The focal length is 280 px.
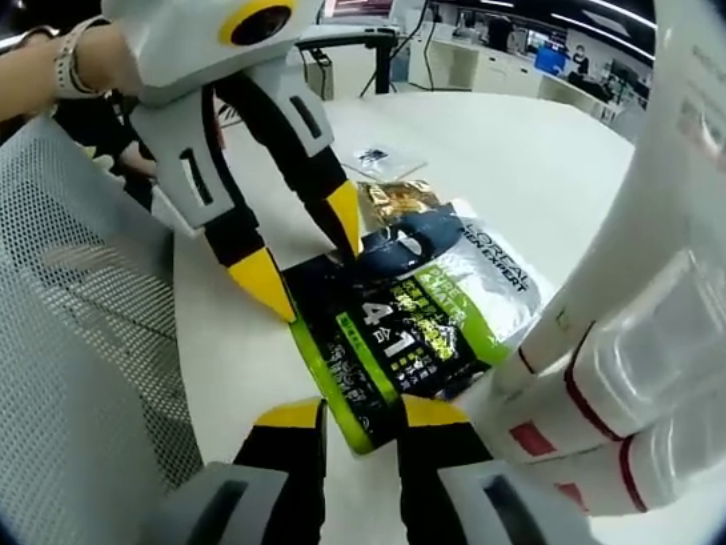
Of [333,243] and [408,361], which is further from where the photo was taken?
[333,243]

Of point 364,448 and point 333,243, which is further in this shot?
point 333,243

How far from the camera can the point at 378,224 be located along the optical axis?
0.654ft

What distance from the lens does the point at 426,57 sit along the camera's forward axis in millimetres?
2476

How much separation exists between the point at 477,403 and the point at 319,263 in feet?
0.40

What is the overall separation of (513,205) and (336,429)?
0.23m

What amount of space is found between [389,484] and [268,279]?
0.360 feet

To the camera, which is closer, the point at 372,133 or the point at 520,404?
the point at 520,404

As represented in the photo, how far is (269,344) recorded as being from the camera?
142 millimetres

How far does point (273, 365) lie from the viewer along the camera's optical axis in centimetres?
13.4

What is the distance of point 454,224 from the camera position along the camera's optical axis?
199 millimetres

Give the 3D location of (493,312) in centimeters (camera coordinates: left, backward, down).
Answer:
(-7.5, -14.9, 2.3)

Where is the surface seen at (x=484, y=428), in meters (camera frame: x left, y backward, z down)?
(-0.056, -0.107, 0.072)

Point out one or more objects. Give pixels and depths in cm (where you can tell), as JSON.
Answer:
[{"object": "clear sachet", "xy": [378, 159]}, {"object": "tall white tube", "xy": [648, 195]}, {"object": "gold sachet", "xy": [400, 200], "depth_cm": 21.8}]

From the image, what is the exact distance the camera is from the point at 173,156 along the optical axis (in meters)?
0.09

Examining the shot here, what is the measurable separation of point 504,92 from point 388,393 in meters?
2.75

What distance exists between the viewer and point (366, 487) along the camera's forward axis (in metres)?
0.10

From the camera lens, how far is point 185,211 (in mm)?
99
